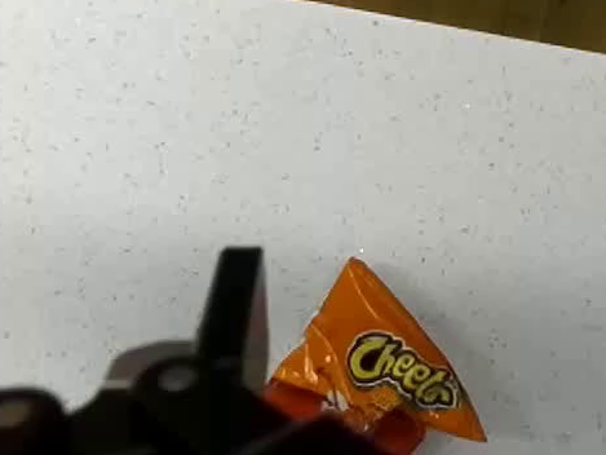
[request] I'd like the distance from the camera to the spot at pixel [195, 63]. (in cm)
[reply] Depth: 50.8 cm.
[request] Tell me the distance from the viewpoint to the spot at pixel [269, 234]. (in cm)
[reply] It's about 53.3 cm away.
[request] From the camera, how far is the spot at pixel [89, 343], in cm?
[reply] The camera is 53.8 cm from the spot at pixel [89, 343].
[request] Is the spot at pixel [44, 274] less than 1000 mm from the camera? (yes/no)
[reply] yes
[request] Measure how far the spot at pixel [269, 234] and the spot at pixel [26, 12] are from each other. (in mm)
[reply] About 176 mm apart.
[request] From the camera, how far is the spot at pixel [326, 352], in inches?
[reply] About 20.7 in from the camera.
